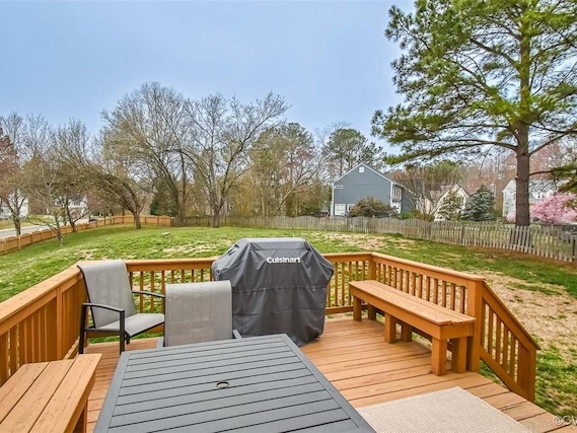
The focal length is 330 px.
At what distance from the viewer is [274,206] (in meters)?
22.2

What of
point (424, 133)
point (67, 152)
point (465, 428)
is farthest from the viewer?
point (67, 152)

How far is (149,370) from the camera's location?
1.64 meters

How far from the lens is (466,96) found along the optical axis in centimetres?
910

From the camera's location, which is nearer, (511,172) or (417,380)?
(417,380)

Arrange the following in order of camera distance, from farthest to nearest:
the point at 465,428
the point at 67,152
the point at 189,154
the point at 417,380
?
1. the point at 189,154
2. the point at 67,152
3. the point at 417,380
4. the point at 465,428

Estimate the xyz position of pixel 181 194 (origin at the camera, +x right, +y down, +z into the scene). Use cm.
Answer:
(-689, -143, 2156)

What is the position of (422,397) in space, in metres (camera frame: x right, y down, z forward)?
(1.01, 1.36, 2.51)

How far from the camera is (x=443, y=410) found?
2328 millimetres

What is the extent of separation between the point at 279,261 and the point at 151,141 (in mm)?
17402

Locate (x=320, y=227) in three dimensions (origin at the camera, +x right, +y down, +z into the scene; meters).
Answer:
(1.68, 0.58, 17.23)

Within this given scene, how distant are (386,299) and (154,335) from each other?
102 inches

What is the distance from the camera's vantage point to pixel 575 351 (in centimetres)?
410

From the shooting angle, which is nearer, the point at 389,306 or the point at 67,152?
the point at 389,306

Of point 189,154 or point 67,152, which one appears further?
point 189,154

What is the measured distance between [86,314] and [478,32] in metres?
10.8

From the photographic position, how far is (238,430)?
118 cm

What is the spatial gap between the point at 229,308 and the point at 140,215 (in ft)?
73.9

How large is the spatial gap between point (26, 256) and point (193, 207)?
1187 cm

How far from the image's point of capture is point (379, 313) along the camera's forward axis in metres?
4.37

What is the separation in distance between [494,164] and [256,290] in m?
21.6

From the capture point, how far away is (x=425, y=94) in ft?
32.2

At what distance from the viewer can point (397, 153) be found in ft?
36.7
